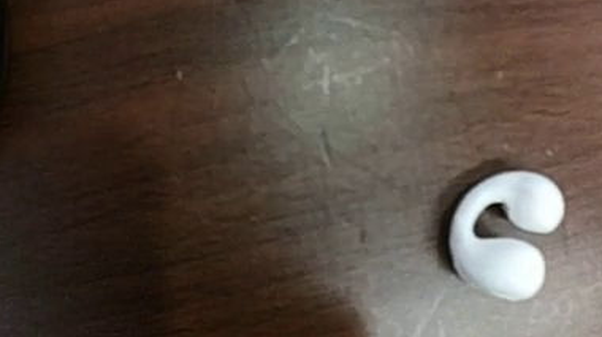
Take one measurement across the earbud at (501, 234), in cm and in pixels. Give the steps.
Actual span ≈ 2.7 cm
Edge pixels: (485, 292), (521, 170)
Apparent span = sqrt((521 - 485)^2 + (292 - 170)^2) = 127 px
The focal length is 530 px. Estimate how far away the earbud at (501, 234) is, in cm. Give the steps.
Depth = focal length * actual span / apparent span = 530 * 2.7 / 127 = 11.3 cm
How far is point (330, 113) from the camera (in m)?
0.105
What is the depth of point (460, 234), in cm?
10.8
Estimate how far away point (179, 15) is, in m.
0.096
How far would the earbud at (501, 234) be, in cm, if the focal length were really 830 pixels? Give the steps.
Depth = focal length * actual span / apparent span = 830 * 2.7 / 127 = 17.6 cm
